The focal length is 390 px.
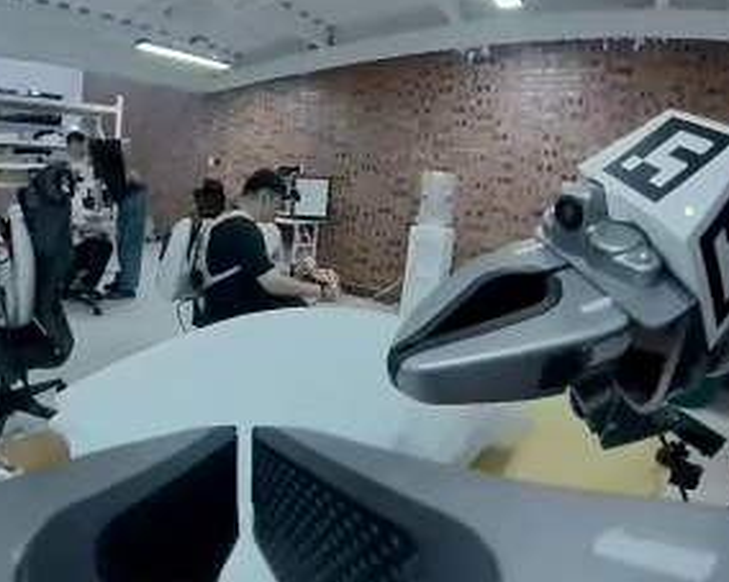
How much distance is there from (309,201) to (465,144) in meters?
1.681

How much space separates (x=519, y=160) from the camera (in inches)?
129.07

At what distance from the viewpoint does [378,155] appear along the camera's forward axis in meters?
3.818

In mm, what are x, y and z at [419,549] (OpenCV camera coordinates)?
(13, 51, 74)

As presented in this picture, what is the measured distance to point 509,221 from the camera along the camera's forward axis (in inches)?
132.08

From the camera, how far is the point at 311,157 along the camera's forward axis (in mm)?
4144

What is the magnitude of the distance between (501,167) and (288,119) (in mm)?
2426

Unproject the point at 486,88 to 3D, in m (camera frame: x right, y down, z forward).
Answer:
(1.170, -1.759, 3.331)

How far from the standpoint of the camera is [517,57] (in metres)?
3.187

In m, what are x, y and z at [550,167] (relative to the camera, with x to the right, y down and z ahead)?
(1.569, -0.962, 3.177)

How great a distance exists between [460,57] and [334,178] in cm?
171.6

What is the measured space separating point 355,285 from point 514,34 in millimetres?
2779

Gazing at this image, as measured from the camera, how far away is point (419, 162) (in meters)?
3.645

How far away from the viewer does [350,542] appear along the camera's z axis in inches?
3.30

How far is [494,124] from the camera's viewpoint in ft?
10.962

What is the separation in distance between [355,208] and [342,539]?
398.0cm

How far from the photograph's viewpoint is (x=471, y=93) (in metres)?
3.391
